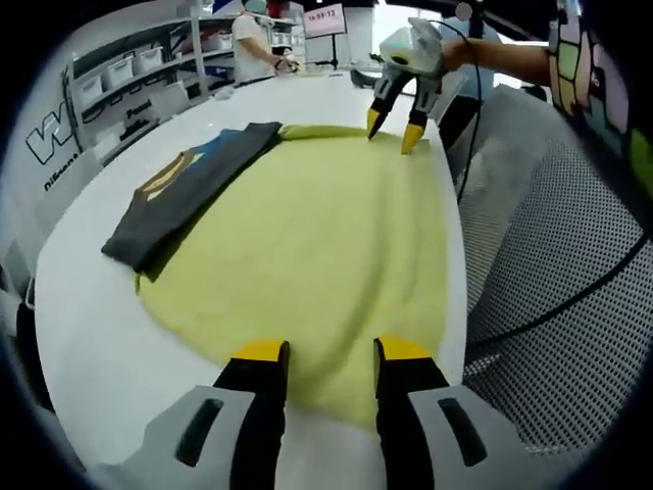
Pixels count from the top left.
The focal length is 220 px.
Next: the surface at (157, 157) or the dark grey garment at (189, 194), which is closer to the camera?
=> The dark grey garment at (189, 194)
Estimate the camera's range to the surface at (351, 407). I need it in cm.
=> ~9.5cm
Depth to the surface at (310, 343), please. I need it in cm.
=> ~12.0cm
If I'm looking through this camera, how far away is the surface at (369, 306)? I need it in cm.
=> ~13.7cm
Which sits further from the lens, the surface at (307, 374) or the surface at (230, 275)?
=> The surface at (230, 275)
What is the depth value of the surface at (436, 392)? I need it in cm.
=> ~5.5cm
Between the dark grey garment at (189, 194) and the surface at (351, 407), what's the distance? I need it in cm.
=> ~27.3cm
